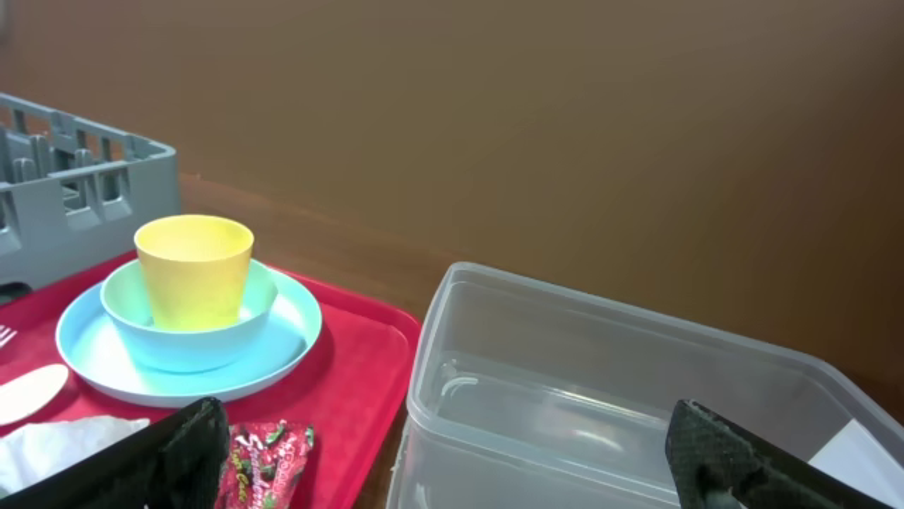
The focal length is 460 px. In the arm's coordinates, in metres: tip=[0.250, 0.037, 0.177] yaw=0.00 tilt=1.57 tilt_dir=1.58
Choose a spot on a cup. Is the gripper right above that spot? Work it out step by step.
Cup: at (194, 269)
Spot straight below the gripper: below the image
Offset right in the image ≈ -0.151 m
Offset up in the image ≈ 0.197 m
Image right, in the arm's axes = (cos(yaw), sin(yaw)) = (cos(0.00), sin(0.00)) = (1.000, 0.000)
Image up, in the arm's axes = (-sin(yaw), cos(yaw)) = (0.000, 1.000)
Move = offset right · image right + offset up · image up = -0.151 · (1.000, 0.000) + 0.197 · (0.000, 1.000) = (-0.151, 0.197) m
Goal = tip + move = (0.250, 0.037) + (-0.151, 0.197) = (0.099, 0.234) m
Distance to move = √((-0.151)² + 0.197²) = 0.248 m
Lined up (within 0.02 m)? 0.248 ≥ 0.02, so no
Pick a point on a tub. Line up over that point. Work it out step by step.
Tub: at (593, 382)
Spot straight below the gripper: below the image
Offset right in the image ≈ 0.164 m
Offset up in the image ≈ 0.241 m
Image right, in the arm's axes = (cos(yaw), sin(yaw)) = (cos(0.00), sin(0.00)) = (1.000, 0.000)
Image up, in the arm's axes = (-sin(yaw), cos(yaw)) = (0.000, 1.000)
Move = offset right · image right + offset up · image up = 0.164 · (1.000, 0.000) + 0.241 · (0.000, 1.000) = (0.164, 0.241) m
Goal = tip + move = (0.250, 0.037) + (0.164, 0.241) = (0.414, 0.278) m
Distance to move = √(0.164² + 0.241²) = 0.292 m
Lined up before the move (within 0.02 m)? 0.292 ≥ 0.02, so no
